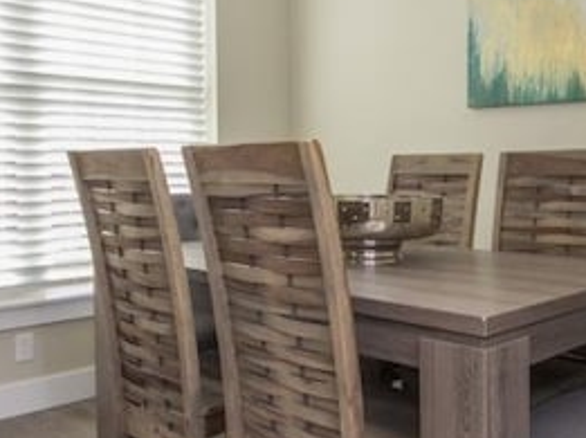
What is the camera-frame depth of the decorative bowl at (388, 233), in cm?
207.0
